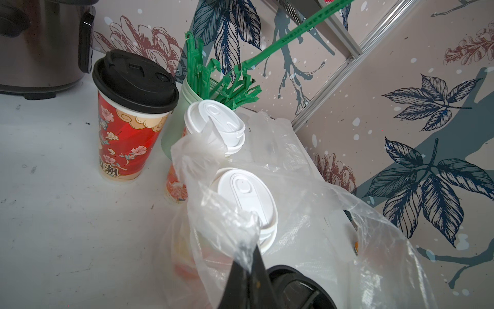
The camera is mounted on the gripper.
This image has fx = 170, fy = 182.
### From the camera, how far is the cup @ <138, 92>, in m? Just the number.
0.183

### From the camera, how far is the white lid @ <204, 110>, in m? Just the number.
0.227

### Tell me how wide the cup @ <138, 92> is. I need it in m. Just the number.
0.083

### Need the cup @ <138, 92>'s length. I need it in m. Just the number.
0.160

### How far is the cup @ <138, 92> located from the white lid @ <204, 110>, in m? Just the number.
0.075

